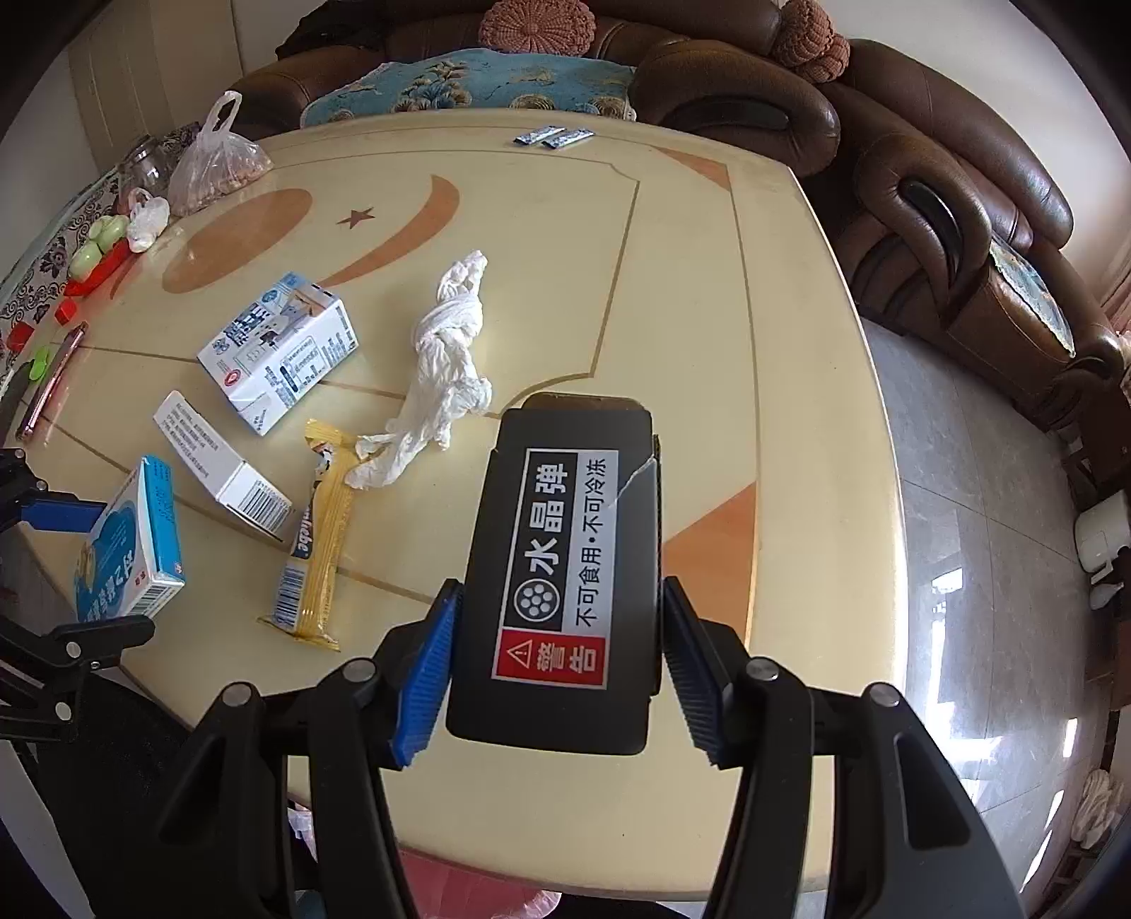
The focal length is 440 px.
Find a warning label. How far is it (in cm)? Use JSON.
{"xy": [555, 617], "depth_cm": 10.2}
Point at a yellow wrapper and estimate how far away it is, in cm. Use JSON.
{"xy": [304, 594], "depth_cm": 15.4}
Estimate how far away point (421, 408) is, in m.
0.205
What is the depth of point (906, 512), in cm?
73.4
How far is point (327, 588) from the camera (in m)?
0.164
